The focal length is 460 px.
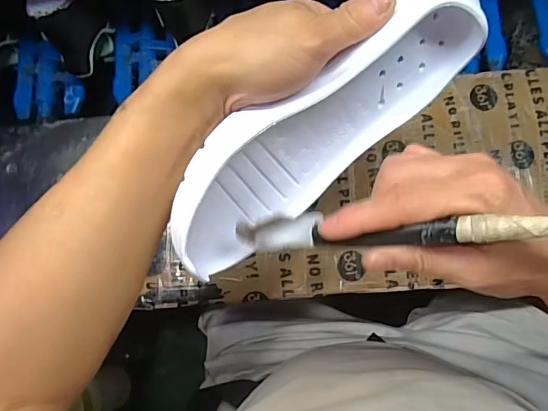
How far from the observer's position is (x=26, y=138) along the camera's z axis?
605mm

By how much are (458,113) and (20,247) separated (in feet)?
1.538

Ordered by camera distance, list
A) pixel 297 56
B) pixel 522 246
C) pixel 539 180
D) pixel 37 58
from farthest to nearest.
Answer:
pixel 37 58 → pixel 539 180 → pixel 297 56 → pixel 522 246

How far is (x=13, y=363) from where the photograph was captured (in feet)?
0.882

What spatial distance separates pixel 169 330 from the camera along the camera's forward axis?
1.206 m

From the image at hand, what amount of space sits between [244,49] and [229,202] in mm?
100

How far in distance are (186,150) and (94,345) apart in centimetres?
14.0

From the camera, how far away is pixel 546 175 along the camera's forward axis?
1.694 ft

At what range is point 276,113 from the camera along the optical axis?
29.4 centimetres

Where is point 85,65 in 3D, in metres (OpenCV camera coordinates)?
(-0.246, -0.182, 0.630)

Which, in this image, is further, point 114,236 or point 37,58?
point 37,58

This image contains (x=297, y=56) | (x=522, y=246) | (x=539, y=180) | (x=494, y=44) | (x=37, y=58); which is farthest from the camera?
(x=37, y=58)

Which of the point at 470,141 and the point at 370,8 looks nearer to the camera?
the point at 370,8

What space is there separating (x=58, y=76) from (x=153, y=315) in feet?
2.338

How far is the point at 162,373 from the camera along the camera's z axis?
118.9 cm

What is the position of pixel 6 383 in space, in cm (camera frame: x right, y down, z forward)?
(-15.2, 10.2, 26.9)

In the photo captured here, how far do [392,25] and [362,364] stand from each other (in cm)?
28.5

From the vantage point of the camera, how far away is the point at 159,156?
284mm

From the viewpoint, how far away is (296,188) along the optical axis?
347 mm

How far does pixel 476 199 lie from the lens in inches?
9.04

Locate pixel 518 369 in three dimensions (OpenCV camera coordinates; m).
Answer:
(0.295, 0.197, 0.529)

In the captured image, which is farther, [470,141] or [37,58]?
[37,58]

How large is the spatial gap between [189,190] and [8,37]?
21.28 inches
